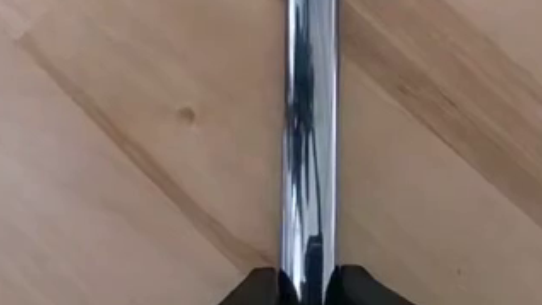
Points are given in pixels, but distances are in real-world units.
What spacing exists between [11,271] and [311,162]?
0.06 metres

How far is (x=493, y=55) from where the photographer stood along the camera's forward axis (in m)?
0.10

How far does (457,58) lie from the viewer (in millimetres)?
101

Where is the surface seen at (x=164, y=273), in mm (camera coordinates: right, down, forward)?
(-19, 21, 96)

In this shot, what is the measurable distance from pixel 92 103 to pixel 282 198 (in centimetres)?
3.9

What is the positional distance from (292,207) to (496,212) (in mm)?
35

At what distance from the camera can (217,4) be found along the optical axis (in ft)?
0.35

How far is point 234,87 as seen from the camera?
10.3cm

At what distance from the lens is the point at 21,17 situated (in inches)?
4.30

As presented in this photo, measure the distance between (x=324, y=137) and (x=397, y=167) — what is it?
0.046 ft

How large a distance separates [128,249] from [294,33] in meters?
0.05

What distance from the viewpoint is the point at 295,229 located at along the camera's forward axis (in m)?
0.10

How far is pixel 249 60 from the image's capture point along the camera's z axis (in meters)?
0.10

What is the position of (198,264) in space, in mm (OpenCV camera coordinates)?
(-13, 20, 95)

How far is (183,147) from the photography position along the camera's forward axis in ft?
0.33

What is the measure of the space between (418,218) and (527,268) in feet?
0.07

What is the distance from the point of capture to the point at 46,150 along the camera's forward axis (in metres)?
0.10

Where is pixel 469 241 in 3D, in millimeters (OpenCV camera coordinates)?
(34, 15, 94)
